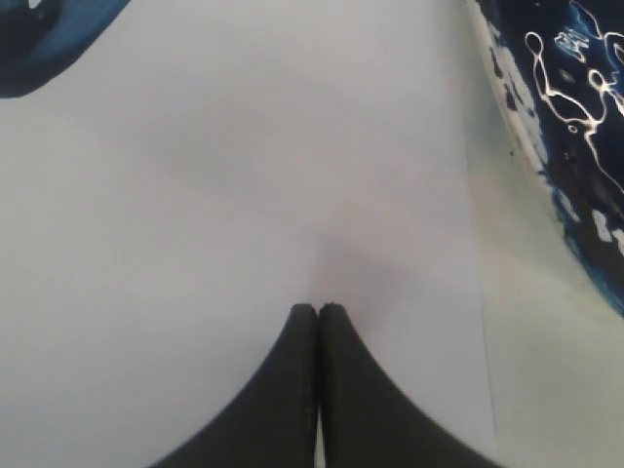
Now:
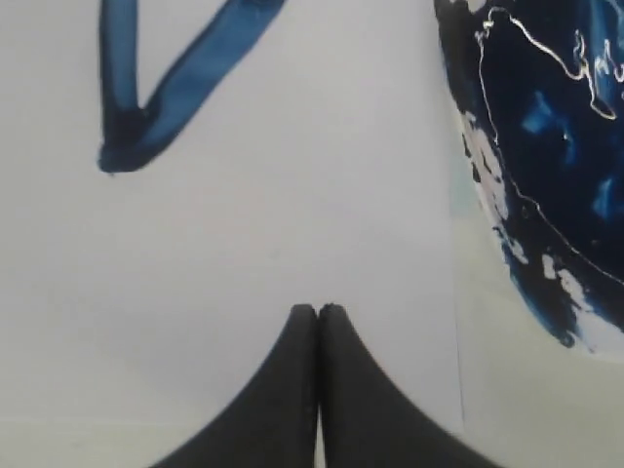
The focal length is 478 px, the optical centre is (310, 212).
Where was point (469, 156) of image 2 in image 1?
[500, 76]
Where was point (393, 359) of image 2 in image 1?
[399, 355]
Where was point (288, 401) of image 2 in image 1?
on the gripper
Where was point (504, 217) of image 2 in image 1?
[544, 161]
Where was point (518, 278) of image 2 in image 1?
[575, 240]
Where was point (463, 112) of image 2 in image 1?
[487, 21]
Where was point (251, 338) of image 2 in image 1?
[201, 334]
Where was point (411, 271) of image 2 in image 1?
[420, 236]
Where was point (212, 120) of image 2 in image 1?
[140, 27]
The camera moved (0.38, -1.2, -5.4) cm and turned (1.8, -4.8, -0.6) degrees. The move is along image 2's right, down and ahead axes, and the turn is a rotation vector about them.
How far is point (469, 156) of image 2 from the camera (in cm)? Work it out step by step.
Same point in image 1: (500, 76)
Lens distortion: small
Corrected for the turn = (500, 76) rotated by (-1.8, 4.8, 0.6) degrees = (548, 90)
Shift in x = 548 - 469 = 79 px
Pixels from centre = 548 - 310 = 238 px
Depth = (focal length * move right - pixels from centre * move ahead) / shift = (478 * 0.38 - 238 * (-5.4)) / 79 = (181.64 - (-1285.2)) / 79 = 1466.84 / 79 = 18.6 cm
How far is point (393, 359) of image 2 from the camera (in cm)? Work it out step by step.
Same point in image 1: (399, 355)
Lens distortion: small
Corrected for the turn = (399, 355) rotated by (-1.8, 4.8, 0.6) degrees = (441, 376)
Shift in x = 441 - 393 = 48 px
Pixels from centre = 441 - 310 = 131 px
Depth = (focal length * move right - pixels from centre * move ahead) / shift = (478 * 0.38 - 131 * (-5.4)) / 48 = (181.64 - (-707.4)) / 48 = 889.04 / 48 = 18.5 cm
